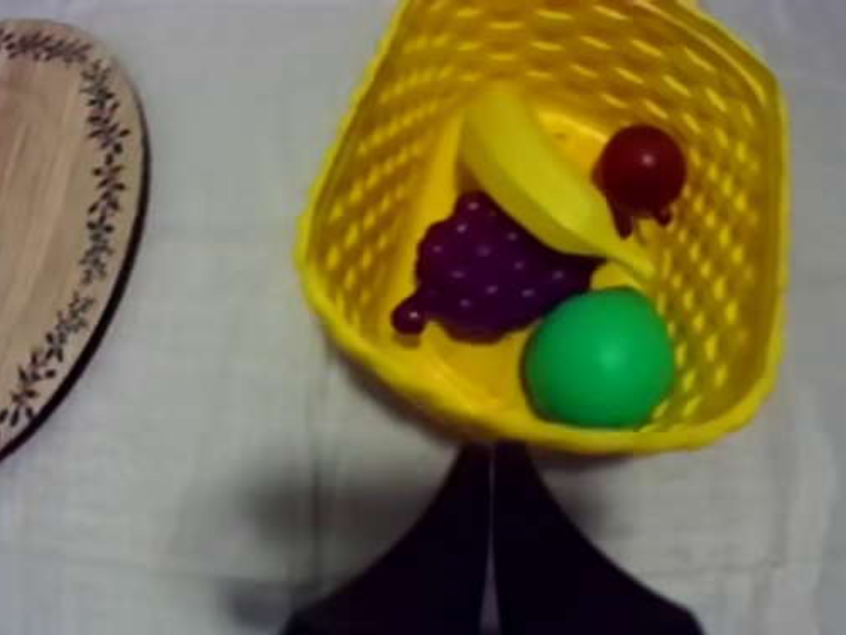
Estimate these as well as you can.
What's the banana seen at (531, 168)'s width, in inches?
1.3 in
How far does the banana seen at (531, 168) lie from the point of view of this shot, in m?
0.262 m
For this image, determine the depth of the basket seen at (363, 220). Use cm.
26.0 cm
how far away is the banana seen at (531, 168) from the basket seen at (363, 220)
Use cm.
7.1 cm
